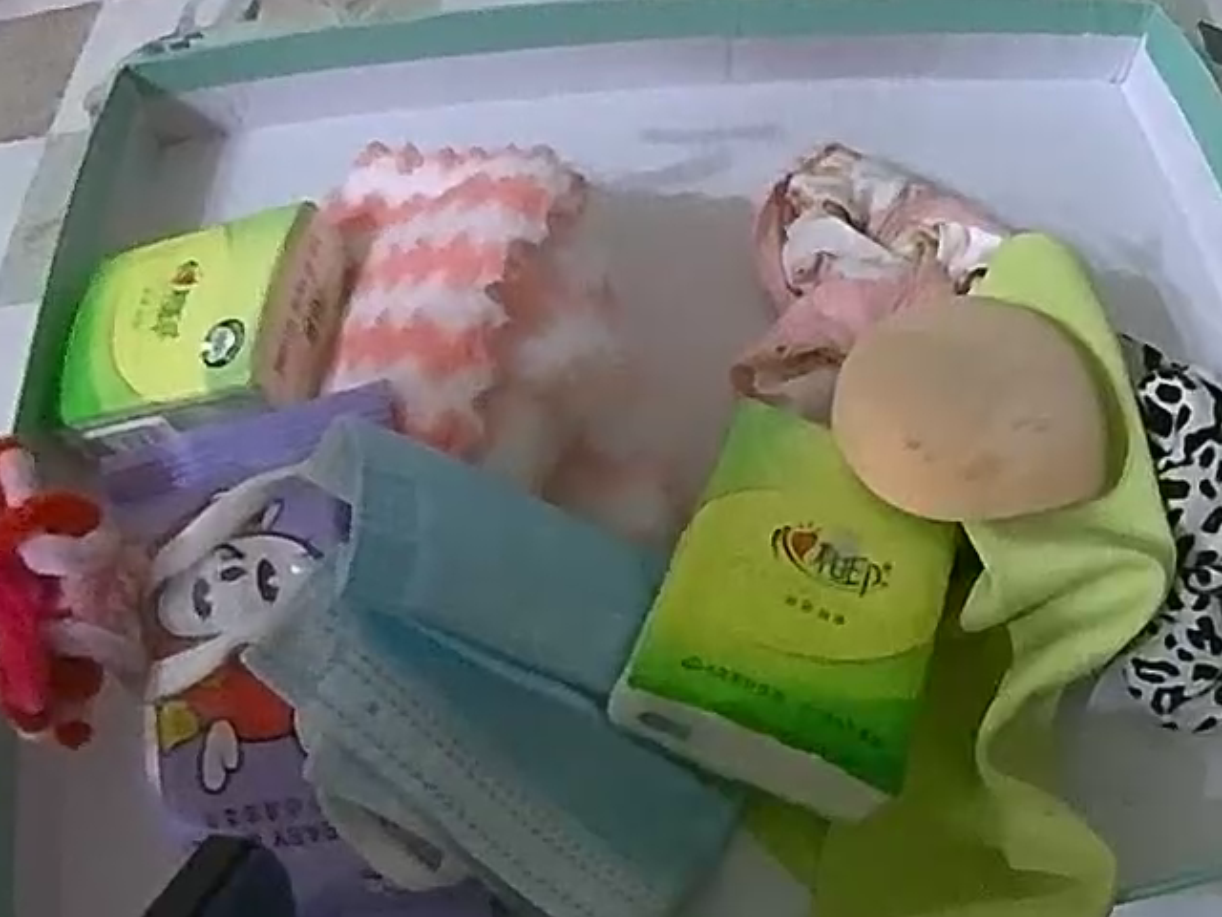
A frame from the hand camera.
1. Looking at this photo directly, which side of the picture is the lime cloth at 978,885 on, left or right?
right
2. If the green tissue pack at 776,669 were moved to the other side of the face mask at 459,642, which way would it travel in the picture, right or left?
left
3. Suppose two grippers wait at opposite side edges of the image. Which one, right or left, has the shorter reach to the lime cloth at 978,885?
right
4. If the green tissue pack at 776,669 were mistakenly moved to exactly where the face mask at 459,642 is, would it shift to the left or right?
left
